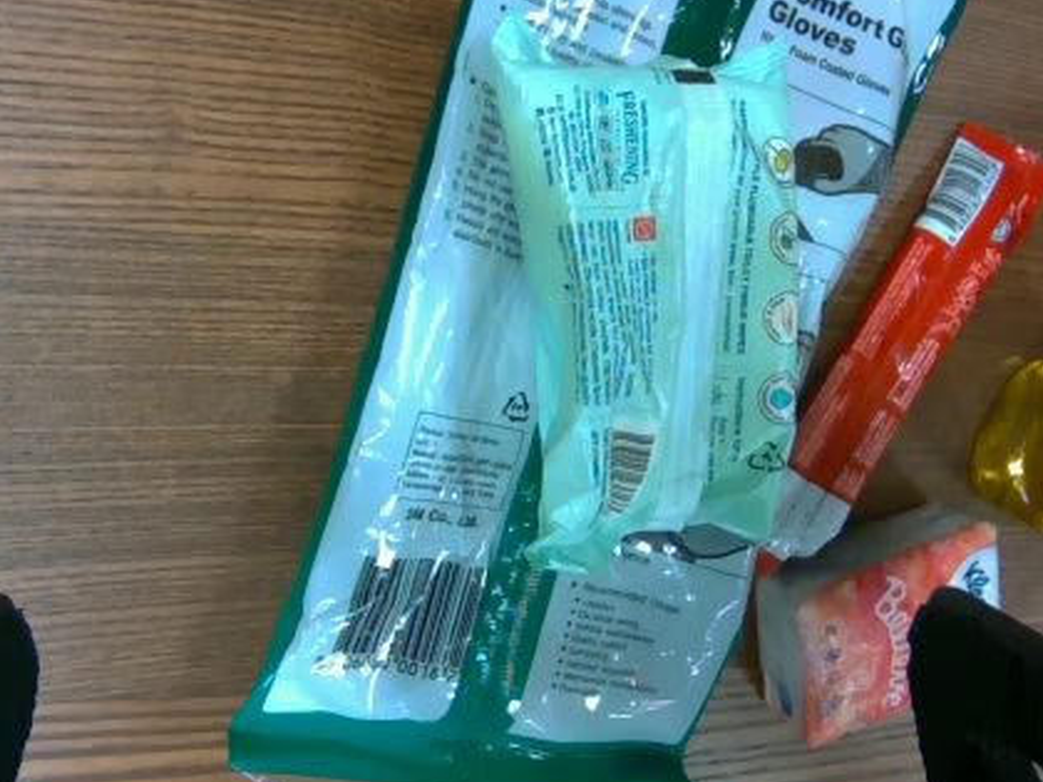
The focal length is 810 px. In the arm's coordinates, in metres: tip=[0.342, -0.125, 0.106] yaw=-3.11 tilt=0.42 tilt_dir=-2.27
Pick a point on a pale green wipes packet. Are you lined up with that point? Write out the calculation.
Pale green wipes packet: pixel (651, 306)
Where the gripper would land: (365, 431)
Error right in the picture ≈ 0.061 m
Error up in the picture ≈ 0.031 m
Picture right, in the arm's axes = (cos(yaw), sin(yaw)) = (cos(-3.11), sin(-3.11)) = (-1.000, -0.032)
Picture up, in the arm's axes = (-sin(yaw), cos(yaw)) = (0.032, -1.000)
Move = error right × picture right + error up × picture up = 0.061 × (-1.000, -0.032) + 0.031 × (0.032, -1.000) = (-0.060, -0.033) m
Goal = tip + move = (0.342, -0.125) + (-0.060, -0.033) = (0.282, -0.158) m
Distance to move = √((-0.060)² + (-0.033)²) = 0.068 m
Lined up (within 0.02 m)? 0.068 ≥ 0.02, so no
